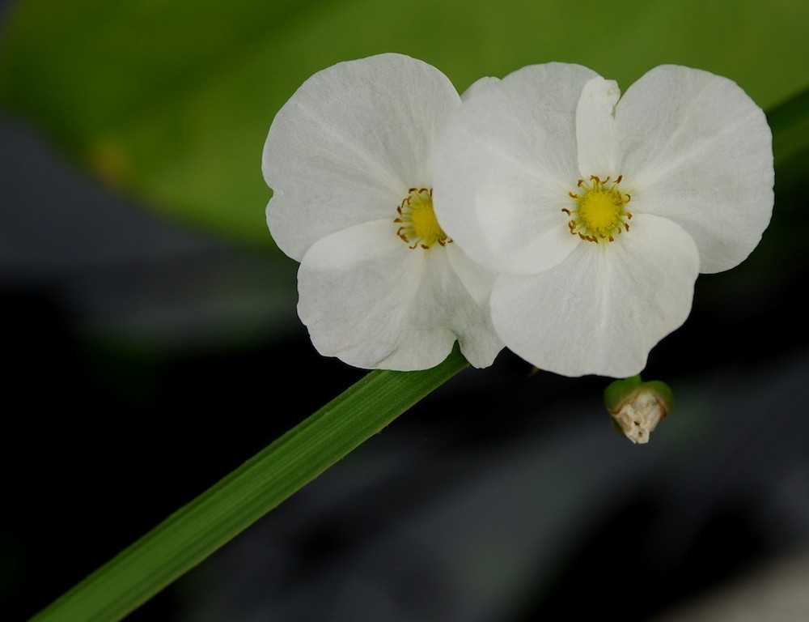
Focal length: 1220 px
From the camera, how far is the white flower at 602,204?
126 mm
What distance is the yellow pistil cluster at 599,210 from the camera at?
126 mm
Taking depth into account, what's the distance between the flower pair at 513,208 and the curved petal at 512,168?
4 mm
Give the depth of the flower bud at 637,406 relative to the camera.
128 mm
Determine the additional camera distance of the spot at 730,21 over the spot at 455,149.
45 mm
